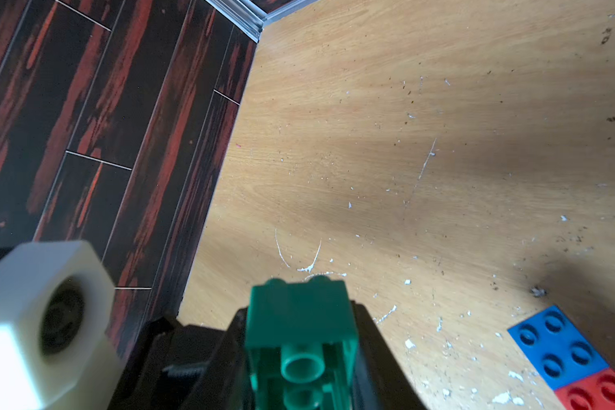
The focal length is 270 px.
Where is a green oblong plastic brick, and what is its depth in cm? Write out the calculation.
Position in the image: (301, 330)
Edge pixels: (244, 344), (357, 344)
Size in the image = 357 - 244 = 113 px
Actual size ≈ 3.1 cm
Depth = focal length × actual size / size in the image = 270 × 3.1 / 113 = 7.4 cm
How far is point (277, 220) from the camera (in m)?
0.439
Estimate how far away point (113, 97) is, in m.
0.524
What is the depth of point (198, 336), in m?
0.115
